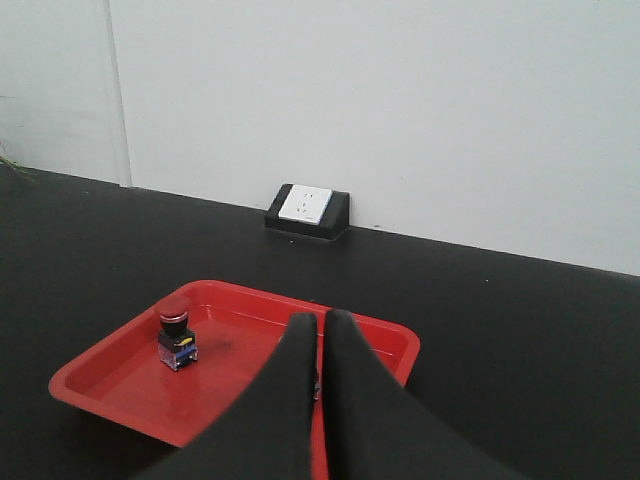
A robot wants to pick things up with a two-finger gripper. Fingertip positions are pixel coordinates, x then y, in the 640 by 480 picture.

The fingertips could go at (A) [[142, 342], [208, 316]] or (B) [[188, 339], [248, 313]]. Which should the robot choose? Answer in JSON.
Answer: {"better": "A", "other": "slips"}

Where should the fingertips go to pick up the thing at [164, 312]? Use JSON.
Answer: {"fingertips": [[146, 331], [200, 323]]}

